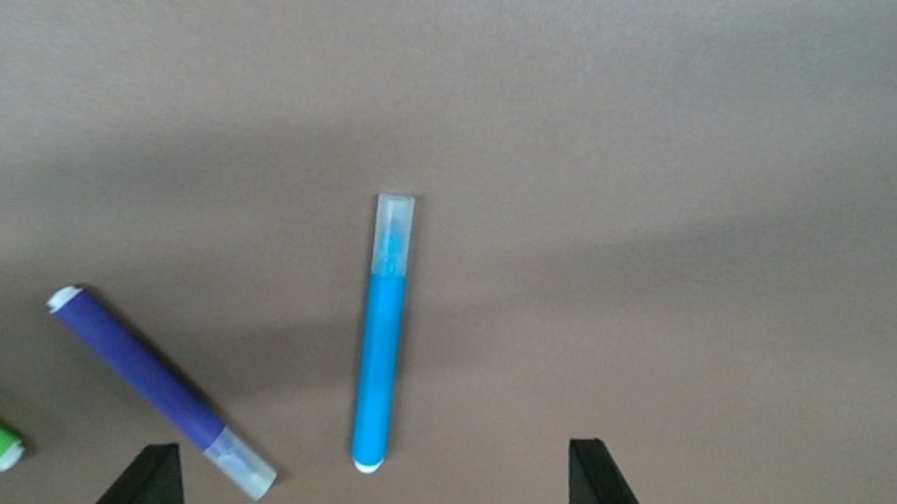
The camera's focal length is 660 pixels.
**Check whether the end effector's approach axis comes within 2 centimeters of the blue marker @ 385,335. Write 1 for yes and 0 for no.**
1

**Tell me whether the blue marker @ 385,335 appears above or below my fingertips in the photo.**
above

